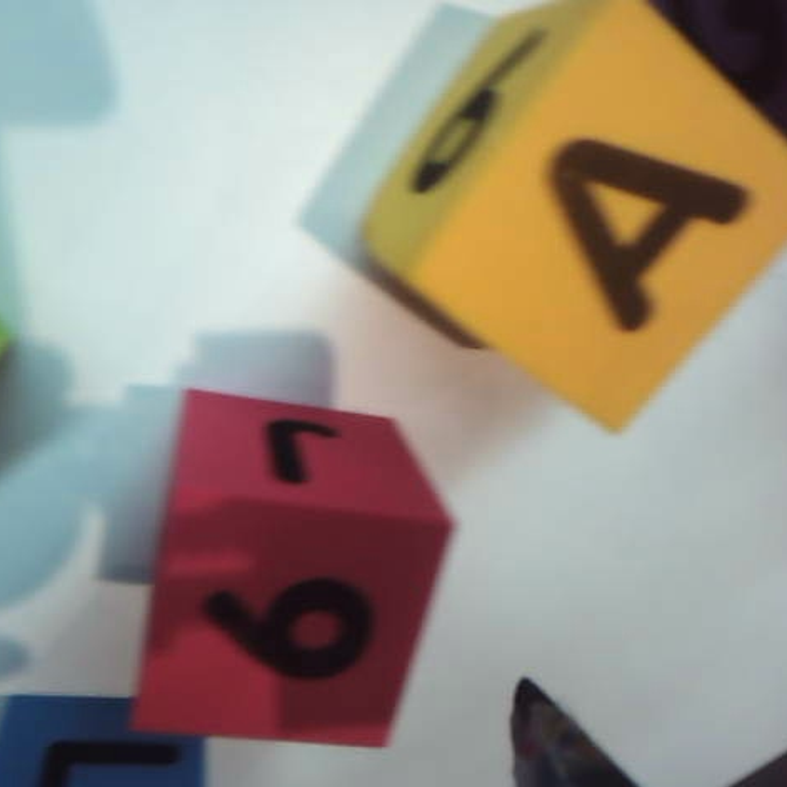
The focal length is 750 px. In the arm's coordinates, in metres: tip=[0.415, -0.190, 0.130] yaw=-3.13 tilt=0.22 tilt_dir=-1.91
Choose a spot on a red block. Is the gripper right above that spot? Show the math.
Red block: pixel (292, 569)
Spot straight below the gripper: (219, 576)
Error right in the image ≈ 0.012 m
Error up in the image ≈ 0.001 m
Image right, in the arm's axes = (cos(yaw), sin(yaw)) = (cos(-3.13), sin(-3.13)) = (-1.000, -0.012)
Image up, in the arm's axes = (-sin(yaw), cos(yaw)) = (0.012, -1.000)
Move = error right × image right + error up × image up = 0.012 × (-1.000, -0.012) + 0.001 × (0.012, -1.000) = (-0.012, -0.001) m
Goal = tip + move = (0.415, -0.190) + (-0.012, -0.001) = (0.403, -0.191) m
Length of the move = √((-0.012)² + (-0.001)²) = 0.012 m
Lined up (within 0.02 m)? 0.012 < 0.02, so yes
